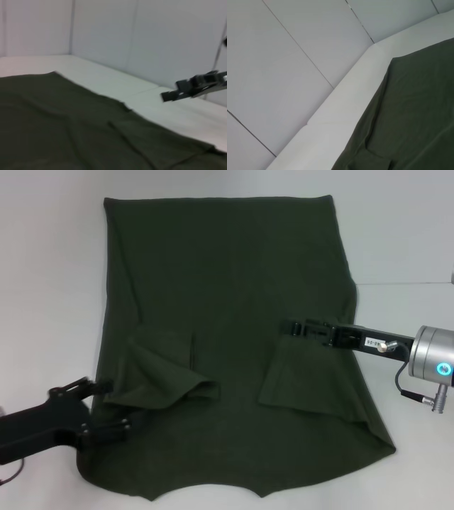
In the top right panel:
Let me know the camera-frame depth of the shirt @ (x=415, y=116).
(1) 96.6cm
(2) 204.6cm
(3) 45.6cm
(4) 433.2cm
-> 3
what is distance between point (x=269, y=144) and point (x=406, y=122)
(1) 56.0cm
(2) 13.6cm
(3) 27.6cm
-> 1
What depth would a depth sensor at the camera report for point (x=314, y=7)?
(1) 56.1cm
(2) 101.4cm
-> 2
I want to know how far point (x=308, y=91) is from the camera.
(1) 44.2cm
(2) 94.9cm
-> 2
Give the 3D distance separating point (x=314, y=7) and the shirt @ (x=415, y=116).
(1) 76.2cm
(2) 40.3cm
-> 1
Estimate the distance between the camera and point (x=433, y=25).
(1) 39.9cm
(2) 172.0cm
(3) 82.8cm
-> 3
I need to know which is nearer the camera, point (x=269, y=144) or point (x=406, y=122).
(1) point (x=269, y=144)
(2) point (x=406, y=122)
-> 2
